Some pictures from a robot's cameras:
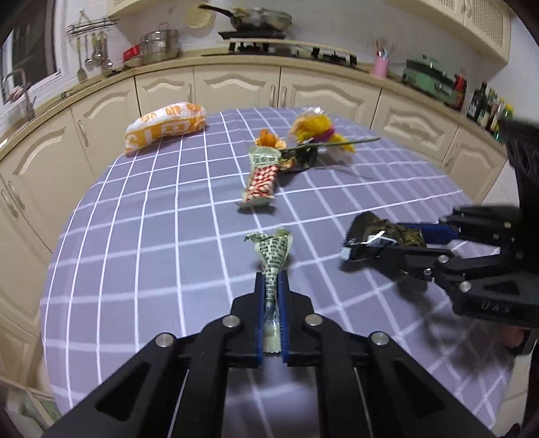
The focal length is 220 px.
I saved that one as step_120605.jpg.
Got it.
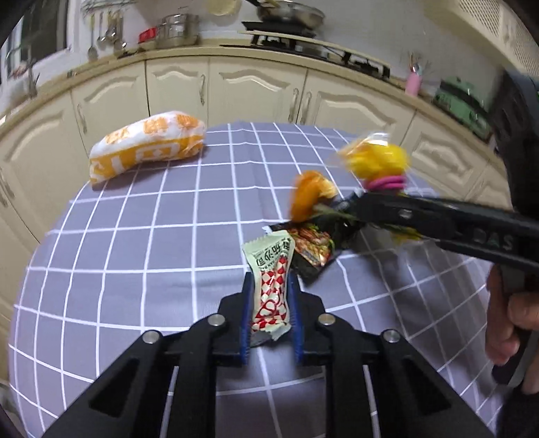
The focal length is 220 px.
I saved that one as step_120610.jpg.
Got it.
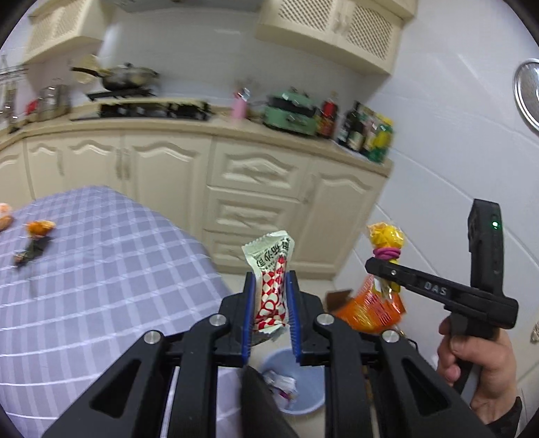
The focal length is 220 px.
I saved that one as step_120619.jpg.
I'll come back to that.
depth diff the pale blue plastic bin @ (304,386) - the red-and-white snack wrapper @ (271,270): 52.8 centimeters
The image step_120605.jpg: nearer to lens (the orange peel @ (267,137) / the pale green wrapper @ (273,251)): the pale green wrapper
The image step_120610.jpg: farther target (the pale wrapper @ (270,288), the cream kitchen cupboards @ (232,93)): the cream kitchen cupboards
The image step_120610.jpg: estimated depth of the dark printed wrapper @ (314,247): 13.5 centimeters
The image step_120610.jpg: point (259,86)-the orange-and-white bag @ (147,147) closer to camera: the orange-and-white bag @ (147,147)
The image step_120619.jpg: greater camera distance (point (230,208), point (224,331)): point (230,208)
